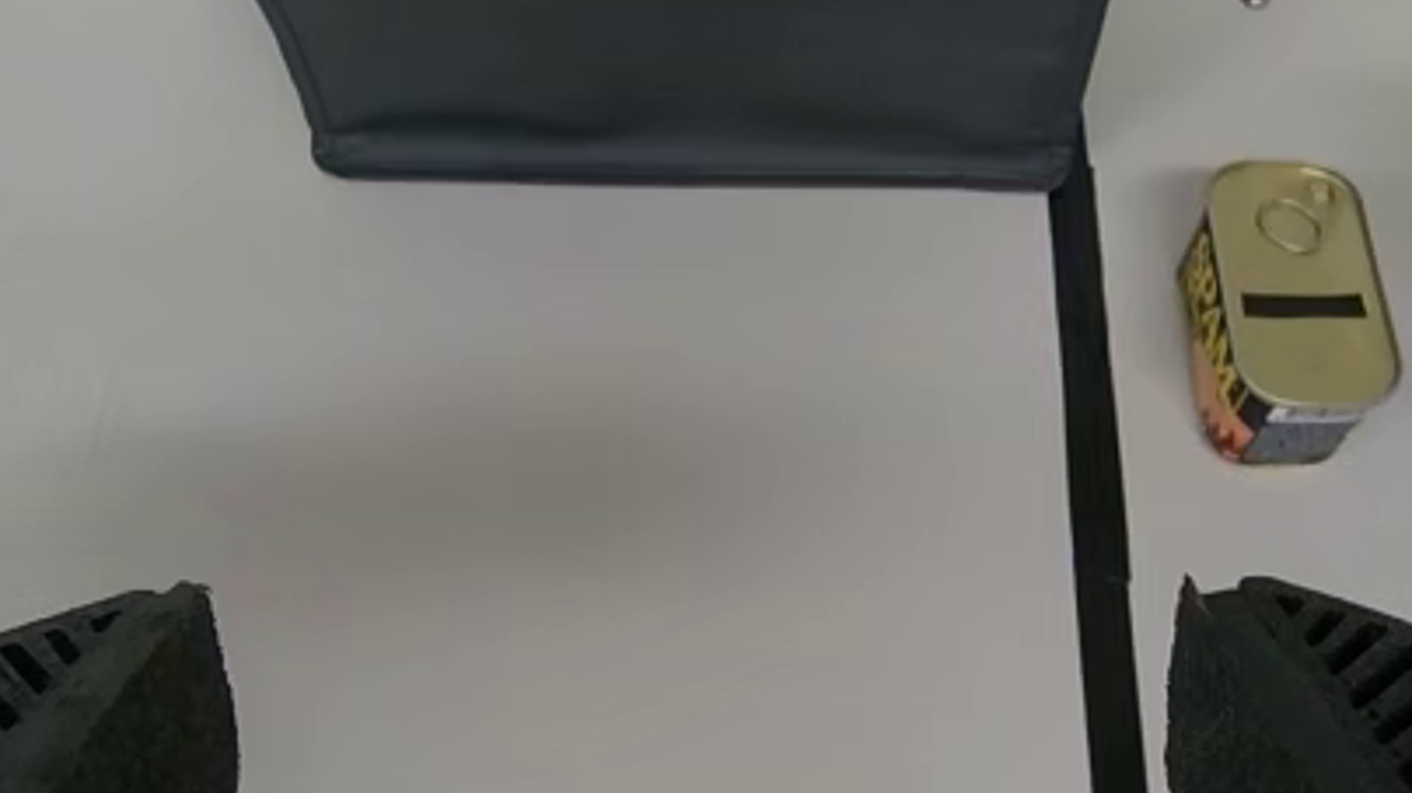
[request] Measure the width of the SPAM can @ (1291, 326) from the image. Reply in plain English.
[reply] From the image, the width of the SPAM can @ (1291, 326) is estimated at 6 centimetres.
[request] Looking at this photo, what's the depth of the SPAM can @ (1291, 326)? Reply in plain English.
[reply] In camera coordinates, the SPAM can @ (1291, 326) has a depth of 46 centimetres.
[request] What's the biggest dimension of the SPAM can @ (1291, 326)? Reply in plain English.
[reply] End to end, the SPAM can @ (1291, 326) spans about 11 centimetres.
